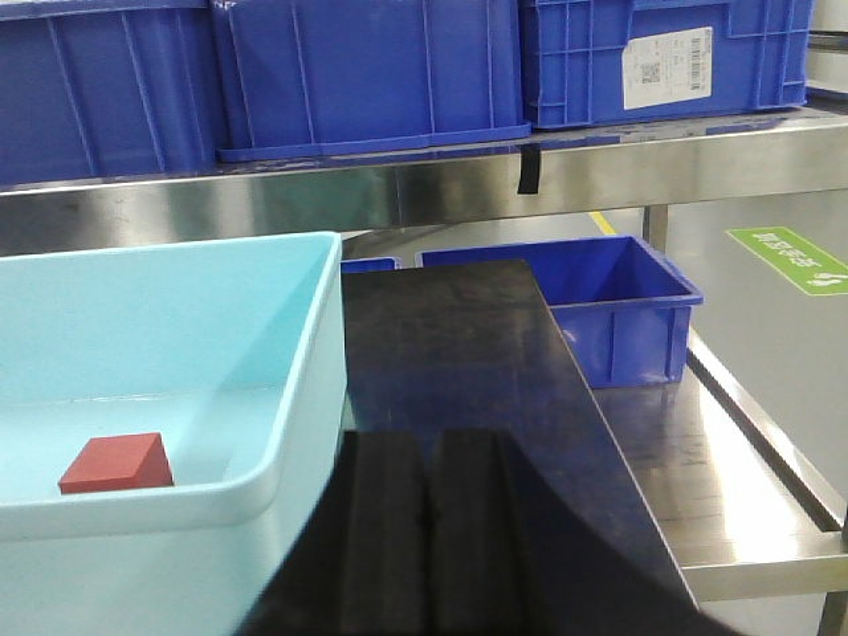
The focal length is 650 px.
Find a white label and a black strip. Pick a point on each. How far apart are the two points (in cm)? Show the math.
White label: pixel (669, 68), depth ≈ 73.3 cm
Black strip: pixel (529, 171), depth ≈ 56.8 cm
Offset across the image ≈ 23.3 cm
Depth offset = 73.3 - 56.8 = 16.5 cm
Distance = √(offset across the image² + depth offset²) = √(23.3² + 16.5²) = 28.6 cm
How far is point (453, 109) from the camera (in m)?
0.732
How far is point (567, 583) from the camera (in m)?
0.073
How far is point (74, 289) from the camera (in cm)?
40.3
